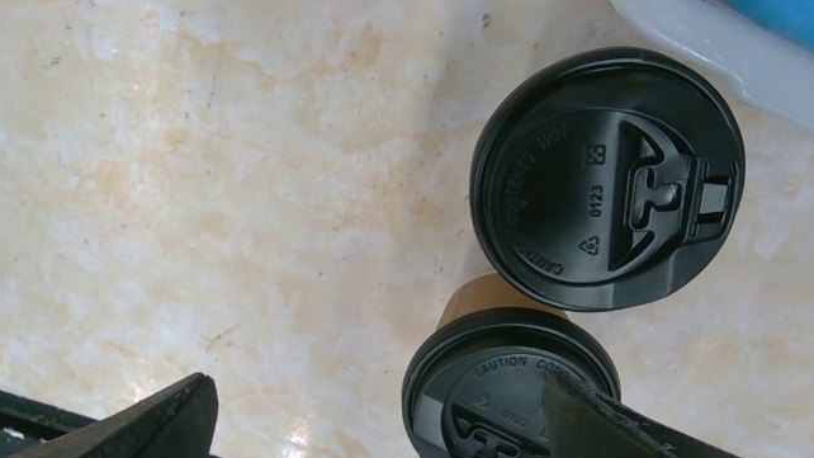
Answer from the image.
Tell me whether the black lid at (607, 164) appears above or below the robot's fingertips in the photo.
In the photo, the black lid at (607, 164) is above the robot's fingertips.
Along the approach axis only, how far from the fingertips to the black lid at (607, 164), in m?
About 0.066 m.
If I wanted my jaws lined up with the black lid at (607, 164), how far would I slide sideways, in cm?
For the black lid at (607, 164): 7.3 cm right.
